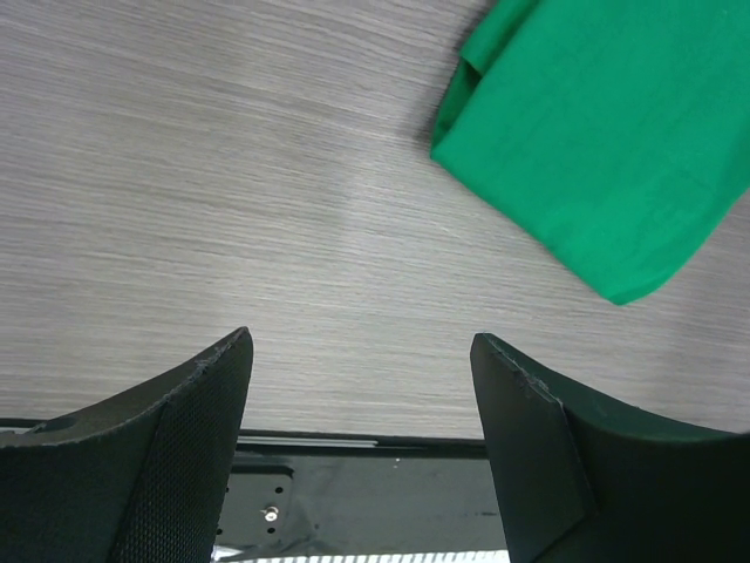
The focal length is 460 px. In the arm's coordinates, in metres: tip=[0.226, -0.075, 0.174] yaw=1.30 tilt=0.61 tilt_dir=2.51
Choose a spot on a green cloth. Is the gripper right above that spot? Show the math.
Green cloth: pixel (594, 116)
Spot straight below the gripper: (307, 238)
Offset right in the image ~ 0.189 m
Offset up in the image ~ 0.076 m
Image right, in the arm's axes = (cos(yaw), sin(yaw)) = (cos(1.30), sin(1.30)) = (0.267, 0.964)
Image up, in the arm's axes = (-sin(yaw), cos(yaw)) = (-0.964, 0.267)
Move = offset right * image right + offset up * image up = 0.189 * (0.267, 0.964) + 0.076 * (-0.964, 0.267) = (-0.023, 0.202) m
New position = tip + move = (0.226, -0.075) + (-0.023, 0.202) = (0.203, 0.127) m
Distance to move = sqrt((-0.023)**2 + 0.202**2) = 0.203 m
Lined up (within 0.02 m)? 0.203 >= 0.02, so no
